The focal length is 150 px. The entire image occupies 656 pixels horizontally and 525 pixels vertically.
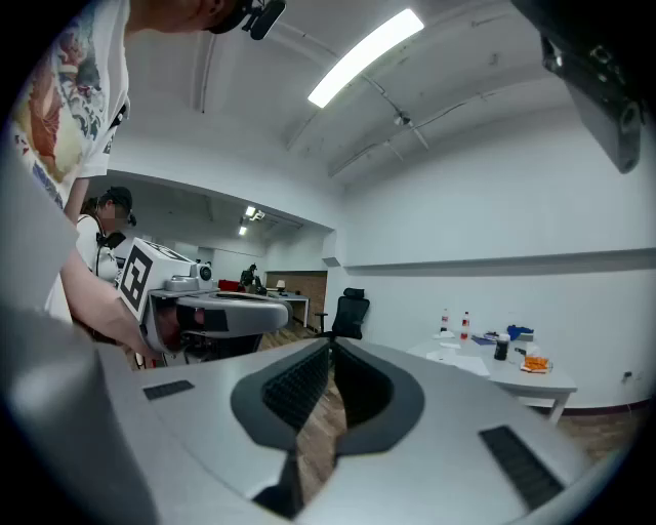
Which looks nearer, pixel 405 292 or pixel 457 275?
pixel 457 275

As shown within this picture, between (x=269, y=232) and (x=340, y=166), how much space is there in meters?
4.56

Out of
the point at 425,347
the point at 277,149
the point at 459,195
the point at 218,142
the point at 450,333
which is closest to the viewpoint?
the point at 425,347

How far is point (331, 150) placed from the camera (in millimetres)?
2331

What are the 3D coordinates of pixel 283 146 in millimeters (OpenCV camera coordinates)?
(-763, -1986, 2193)

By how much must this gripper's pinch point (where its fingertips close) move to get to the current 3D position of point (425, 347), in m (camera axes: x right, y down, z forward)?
(0.729, 0.564, 0.867)

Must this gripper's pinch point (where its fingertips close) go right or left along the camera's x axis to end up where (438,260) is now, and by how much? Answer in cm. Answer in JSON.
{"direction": "right", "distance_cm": 120.3}

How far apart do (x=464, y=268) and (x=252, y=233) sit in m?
6.46

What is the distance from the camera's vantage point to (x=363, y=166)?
241.8cm

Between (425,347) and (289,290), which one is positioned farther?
(289,290)

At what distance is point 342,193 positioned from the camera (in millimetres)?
2974

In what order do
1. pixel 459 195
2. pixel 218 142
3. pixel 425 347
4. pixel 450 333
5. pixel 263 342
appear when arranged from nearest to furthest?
pixel 425 347
pixel 450 333
pixel 459 195
pixel 218 142
pixel 263 342

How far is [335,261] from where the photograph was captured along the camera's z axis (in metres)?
2.80

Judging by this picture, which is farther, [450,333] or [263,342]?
[263,342]

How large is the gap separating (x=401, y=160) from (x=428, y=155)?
0.45m

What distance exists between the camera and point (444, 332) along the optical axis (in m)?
1.20

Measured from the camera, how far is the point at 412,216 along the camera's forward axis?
181.8 cm

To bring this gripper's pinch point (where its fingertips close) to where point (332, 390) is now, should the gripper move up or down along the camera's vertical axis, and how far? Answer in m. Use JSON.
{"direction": "down", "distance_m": 1.355}

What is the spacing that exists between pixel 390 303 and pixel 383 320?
274 millimetres

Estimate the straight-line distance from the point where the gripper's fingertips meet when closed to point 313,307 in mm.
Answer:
3777

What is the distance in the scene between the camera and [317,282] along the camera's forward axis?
12.248ft

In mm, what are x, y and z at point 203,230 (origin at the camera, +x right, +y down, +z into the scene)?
(-4691, -1280, 4841)

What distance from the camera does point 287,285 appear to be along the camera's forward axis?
5.08 m

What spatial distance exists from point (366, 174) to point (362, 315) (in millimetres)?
2435

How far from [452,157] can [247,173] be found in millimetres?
2747

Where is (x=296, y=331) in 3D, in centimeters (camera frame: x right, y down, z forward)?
(-74.3, 155.5, 339.6)

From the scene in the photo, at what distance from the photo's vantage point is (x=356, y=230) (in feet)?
8.65
